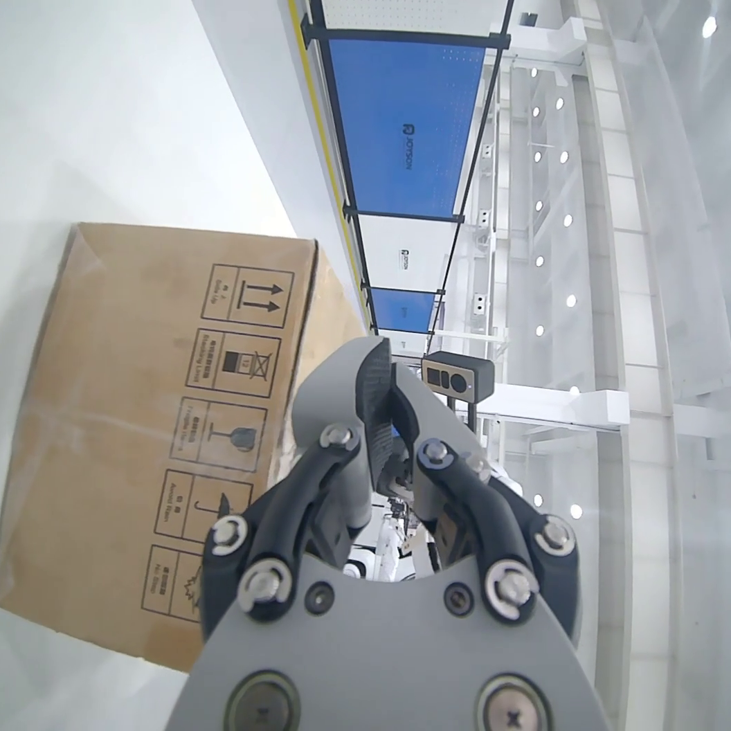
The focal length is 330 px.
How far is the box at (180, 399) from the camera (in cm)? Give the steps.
True size ≈ 24.0 cm
Endpoints: (101, 646), (233, 234)
Size in the image = √((233 − 101)² + (646 − 234)²) = 433 px
Distance from the camera = focal length × true size ÷ size in the image = 330 × 24.0 ÷ 433 = 18.3 cm
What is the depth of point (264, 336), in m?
0.184
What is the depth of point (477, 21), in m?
1.653
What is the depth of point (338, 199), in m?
2.927
